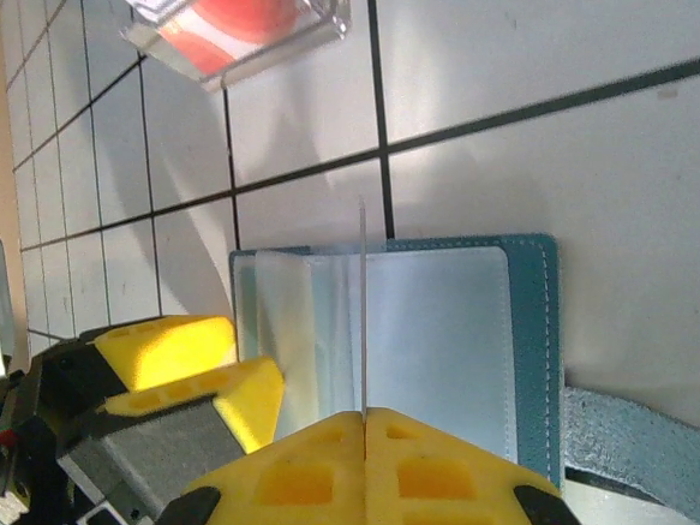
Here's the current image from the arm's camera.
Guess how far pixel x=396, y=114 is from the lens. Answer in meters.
About 0.16 m from the camera.
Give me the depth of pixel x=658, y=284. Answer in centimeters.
Looks like 11 cm.
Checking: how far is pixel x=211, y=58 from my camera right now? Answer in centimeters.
About 22 cm from the camera.
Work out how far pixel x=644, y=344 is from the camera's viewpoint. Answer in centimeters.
11 cm from the camera.
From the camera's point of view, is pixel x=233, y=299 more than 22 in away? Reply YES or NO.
NO
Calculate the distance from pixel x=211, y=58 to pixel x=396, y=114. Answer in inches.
Best guess: 4 in.
